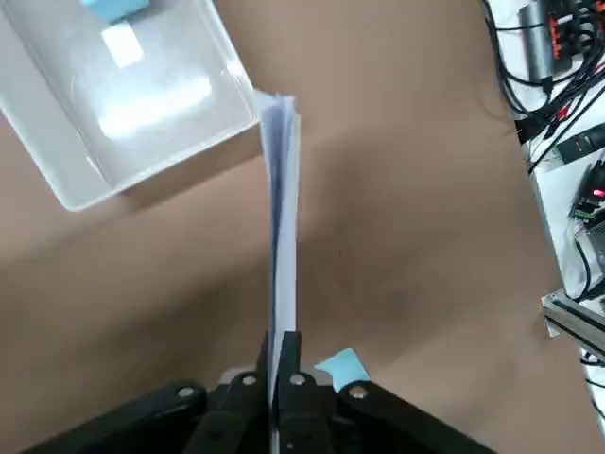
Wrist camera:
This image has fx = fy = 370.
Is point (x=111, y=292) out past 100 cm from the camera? No.
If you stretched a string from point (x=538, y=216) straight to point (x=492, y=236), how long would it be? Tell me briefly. Approximately 7.5 cm.
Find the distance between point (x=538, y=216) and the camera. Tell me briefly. It's 54.4 cm away.
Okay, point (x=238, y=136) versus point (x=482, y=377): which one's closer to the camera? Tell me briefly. Point (x=238, y=136) sits closer.
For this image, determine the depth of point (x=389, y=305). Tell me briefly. Maybe 55.7 cm.
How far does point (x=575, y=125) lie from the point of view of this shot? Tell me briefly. The camera is 51.4 cm from point (x=575, y=125).
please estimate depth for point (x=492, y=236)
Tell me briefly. 54.5 cm, roughly.
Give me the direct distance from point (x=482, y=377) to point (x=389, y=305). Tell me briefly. It's about 21.0 cm.
